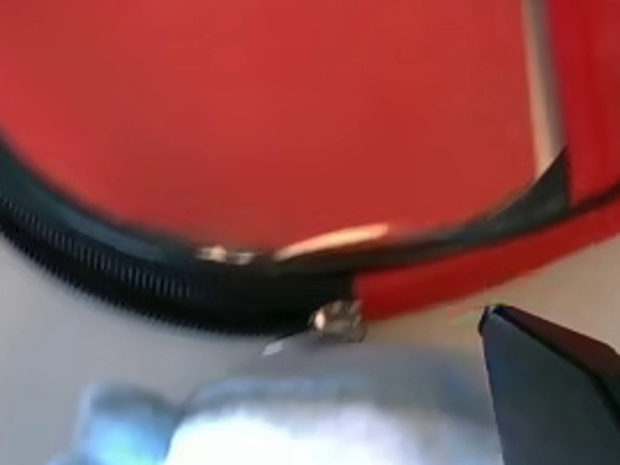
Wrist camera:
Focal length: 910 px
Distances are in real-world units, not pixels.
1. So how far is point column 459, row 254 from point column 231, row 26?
0.083 m
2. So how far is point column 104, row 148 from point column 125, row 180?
0.011 m
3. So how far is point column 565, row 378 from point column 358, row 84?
0.139 m
